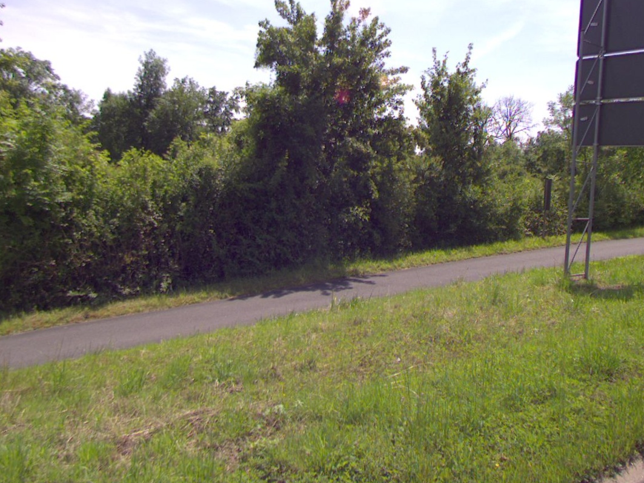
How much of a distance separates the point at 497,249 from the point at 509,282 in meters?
5.93

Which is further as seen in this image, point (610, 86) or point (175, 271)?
point (175, 271)

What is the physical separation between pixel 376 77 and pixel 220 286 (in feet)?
19.5

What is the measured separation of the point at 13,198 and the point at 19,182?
83 centimetres

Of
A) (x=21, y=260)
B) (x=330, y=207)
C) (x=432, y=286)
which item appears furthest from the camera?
(x=330, y=207)

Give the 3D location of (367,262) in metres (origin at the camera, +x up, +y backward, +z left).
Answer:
(-0.48, -14.26, -1.07)

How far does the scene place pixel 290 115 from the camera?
14.0m

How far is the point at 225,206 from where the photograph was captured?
13281mm

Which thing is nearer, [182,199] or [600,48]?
[600,48]

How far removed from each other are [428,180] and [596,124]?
21.7 ft

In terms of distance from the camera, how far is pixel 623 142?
1039 cm

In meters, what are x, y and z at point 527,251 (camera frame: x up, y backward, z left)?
(-0.24, -16.31, -5.54)

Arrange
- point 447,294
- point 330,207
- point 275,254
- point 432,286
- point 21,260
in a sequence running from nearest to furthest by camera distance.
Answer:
point 447,294, point 432,286, point 21,260, point 275,254, point 330,207

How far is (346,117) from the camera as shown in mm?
16604

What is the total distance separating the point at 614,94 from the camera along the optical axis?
10.5 m

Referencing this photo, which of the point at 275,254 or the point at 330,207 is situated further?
the point at 330,207

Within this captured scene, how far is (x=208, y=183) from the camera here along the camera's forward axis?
12728 mm

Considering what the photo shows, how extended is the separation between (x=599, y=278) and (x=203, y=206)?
7747 mm

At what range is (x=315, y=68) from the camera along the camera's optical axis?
14002 mm

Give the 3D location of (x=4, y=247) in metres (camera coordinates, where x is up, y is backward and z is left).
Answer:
(-0.10, -10.64, 5.63)

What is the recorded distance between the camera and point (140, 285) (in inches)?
461

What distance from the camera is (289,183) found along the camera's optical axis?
45.8 feet

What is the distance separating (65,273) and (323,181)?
643cm
